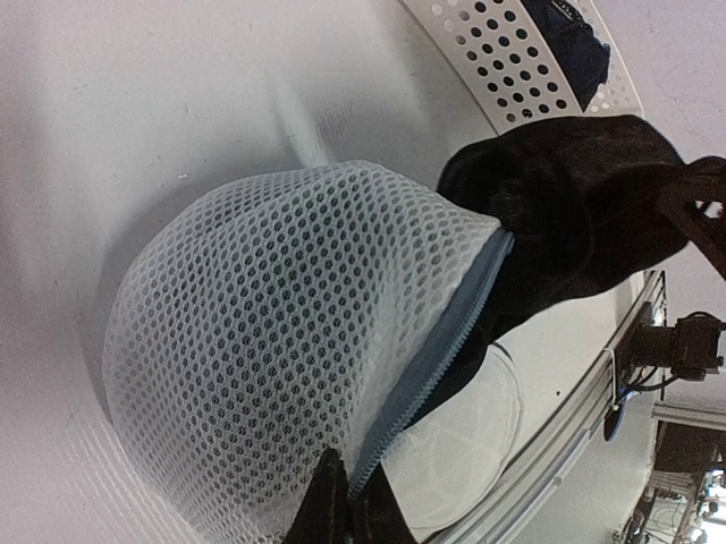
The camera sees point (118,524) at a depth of 139 millimetres.
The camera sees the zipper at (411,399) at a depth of 78 millimetres.
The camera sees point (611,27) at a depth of 478 millimetres.
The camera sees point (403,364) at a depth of 82 millimetres.
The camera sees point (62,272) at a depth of 137 millimetres.
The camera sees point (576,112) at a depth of 232 millimetres.
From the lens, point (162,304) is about 126 millimetres away.
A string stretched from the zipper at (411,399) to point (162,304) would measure 94 millimetres.
